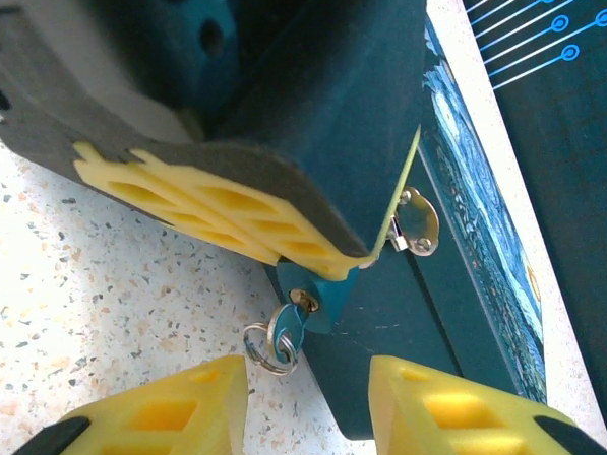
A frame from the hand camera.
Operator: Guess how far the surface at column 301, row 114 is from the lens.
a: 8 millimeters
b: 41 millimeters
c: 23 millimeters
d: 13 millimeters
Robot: b: 41 millimeters
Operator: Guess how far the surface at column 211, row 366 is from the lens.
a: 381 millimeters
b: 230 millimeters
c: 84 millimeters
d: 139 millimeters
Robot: c: 84 millimeters
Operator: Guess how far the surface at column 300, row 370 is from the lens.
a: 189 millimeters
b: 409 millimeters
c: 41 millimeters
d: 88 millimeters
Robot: a: 189 millimeters
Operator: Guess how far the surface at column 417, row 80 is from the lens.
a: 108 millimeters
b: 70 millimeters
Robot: b: 70 millimeters
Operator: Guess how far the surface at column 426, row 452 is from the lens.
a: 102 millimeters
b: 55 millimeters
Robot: b: 55 millimeters
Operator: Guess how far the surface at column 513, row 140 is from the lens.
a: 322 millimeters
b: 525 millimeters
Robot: b: 525 millimeters
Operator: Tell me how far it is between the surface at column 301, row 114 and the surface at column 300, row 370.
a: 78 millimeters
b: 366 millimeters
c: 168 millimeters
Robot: c: 168 millimeters
